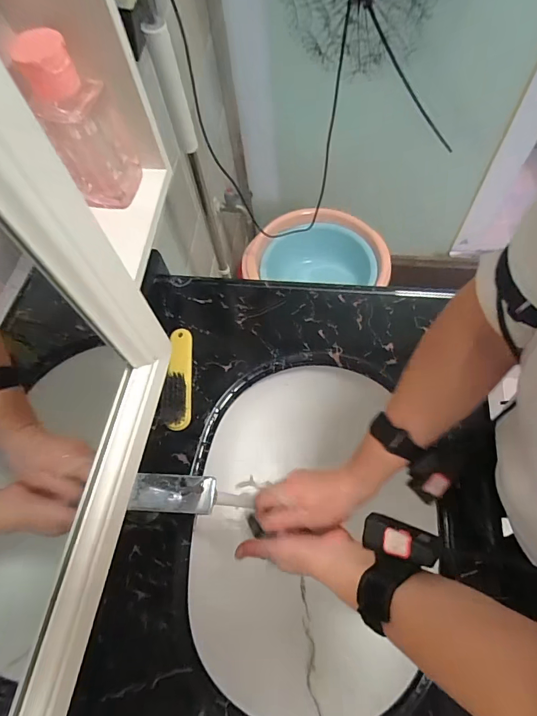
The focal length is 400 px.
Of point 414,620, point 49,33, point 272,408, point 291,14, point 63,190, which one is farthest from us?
point 291,14

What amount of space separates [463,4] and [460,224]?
24.93 inches

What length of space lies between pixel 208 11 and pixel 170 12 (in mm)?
280

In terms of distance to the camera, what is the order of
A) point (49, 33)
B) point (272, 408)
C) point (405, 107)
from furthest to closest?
1. point (405, 107)
2. point (272, 408)
3. point (49, 33)

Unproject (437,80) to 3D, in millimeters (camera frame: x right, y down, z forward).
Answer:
(417, -664, 1019)

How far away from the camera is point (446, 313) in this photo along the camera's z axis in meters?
0.379

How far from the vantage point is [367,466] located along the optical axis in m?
0.416

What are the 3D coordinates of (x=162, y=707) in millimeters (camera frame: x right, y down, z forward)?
(-120, 404, 428)

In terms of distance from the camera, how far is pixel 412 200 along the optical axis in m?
1.330

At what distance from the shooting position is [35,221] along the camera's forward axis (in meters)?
0.213

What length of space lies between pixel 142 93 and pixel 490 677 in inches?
22.54

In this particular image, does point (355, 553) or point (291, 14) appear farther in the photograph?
point (291, 14)

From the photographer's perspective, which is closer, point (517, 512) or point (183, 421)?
point (517, 512)

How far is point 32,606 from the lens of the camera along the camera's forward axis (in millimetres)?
550

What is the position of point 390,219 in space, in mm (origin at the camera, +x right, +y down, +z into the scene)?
(422, -458, 1389)

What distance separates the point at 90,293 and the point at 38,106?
23.3 cm

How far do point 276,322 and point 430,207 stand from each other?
0.964m

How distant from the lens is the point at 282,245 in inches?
47.02

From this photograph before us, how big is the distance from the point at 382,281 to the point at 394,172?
1.271 ft

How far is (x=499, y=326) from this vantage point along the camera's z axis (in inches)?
12.96

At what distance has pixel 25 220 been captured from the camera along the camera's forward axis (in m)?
0.209

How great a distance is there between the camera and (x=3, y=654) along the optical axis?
0.498 m

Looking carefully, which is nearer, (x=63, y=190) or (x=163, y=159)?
(x=63, y=190)
